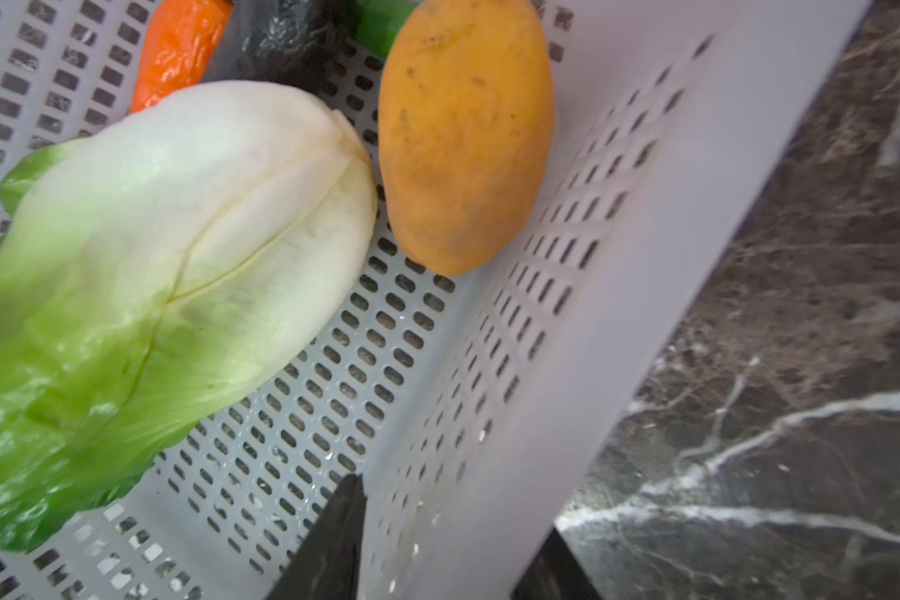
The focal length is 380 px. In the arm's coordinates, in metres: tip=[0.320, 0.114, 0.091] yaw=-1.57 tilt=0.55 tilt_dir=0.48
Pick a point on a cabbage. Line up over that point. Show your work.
Cabbage: at (148, 269)
Spot straight below the gripper: (427, 495)
Gap right in the image ≈ -0.069 m
Gap up in the image ≈ 0.054 m
Image right, in the arm's axes = (cos(yaw), sin(yaw)) = (cos(-1.57), sin(-1.57)) = (0.001, -1.000)
Image up, in the arm's axes = (-sin(yaw), cos(yaw)) = (1.000, 0.001)
Move = gap right × image right + gap up × image up = -0.069 × (0.001, -1.000) + 0.054 × (1.000, 0.001) = (0.054, 0.069) m
Target = tip + move = (0.320, 0.114) + (0.054, 0.069) = (0.374, 0.183) m
Length of the move = √(0.054² + 0.069²) = 0.088 m
Already lined up (within 0.02 m)? 0.088 ≥ 0.02, so no
